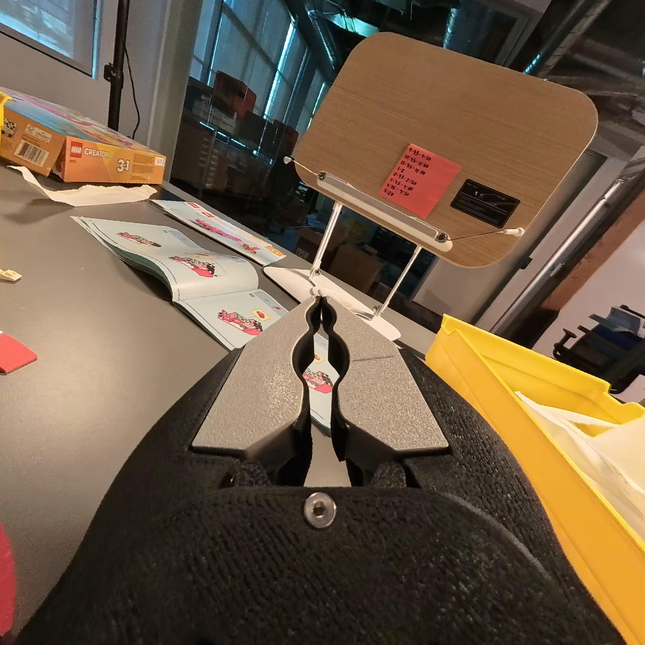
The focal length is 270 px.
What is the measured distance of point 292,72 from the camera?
4704mm

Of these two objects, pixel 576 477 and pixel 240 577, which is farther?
pixel 576 477

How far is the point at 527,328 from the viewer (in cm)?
245.7

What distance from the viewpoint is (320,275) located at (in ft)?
1.781

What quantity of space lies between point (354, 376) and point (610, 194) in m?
4.993

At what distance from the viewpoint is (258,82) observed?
13.654 feet

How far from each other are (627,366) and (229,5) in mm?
5176

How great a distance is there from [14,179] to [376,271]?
268.6 centimetres

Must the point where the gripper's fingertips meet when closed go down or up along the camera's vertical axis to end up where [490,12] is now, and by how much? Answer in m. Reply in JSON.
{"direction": "up", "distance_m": 2.928}

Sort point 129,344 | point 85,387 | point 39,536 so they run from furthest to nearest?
point 129,344 → point 85,387 → point 39,536

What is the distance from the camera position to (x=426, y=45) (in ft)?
1.216

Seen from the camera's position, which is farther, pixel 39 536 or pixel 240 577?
pixel 39 536

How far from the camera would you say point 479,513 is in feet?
0.171

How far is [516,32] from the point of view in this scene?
2.191 m

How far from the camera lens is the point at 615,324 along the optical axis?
184.7 cm

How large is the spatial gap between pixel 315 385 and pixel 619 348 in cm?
238.2

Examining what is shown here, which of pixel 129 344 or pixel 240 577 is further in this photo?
pixel 129 344

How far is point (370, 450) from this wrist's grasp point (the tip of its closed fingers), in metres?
0.098

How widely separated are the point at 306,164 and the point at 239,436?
0.444 metres

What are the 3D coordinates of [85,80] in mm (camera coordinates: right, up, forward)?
(-2142, 2182, 2443)

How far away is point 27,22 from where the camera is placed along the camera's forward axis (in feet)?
6.718

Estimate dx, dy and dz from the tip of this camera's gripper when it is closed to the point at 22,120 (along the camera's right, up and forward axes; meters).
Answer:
(-0.382, 0.244, 0.192)

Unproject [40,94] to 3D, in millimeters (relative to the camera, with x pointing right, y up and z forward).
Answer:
(-2319, 1875, 2223)

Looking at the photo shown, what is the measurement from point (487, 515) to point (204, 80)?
470.4 cm

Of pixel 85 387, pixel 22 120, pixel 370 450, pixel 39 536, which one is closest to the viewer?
pixel 370 450

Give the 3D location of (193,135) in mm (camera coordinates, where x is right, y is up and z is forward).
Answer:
(-1521, 2206, 3187)

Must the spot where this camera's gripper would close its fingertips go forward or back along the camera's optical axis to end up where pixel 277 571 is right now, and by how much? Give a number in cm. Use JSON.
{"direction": "back", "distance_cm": 11.0}
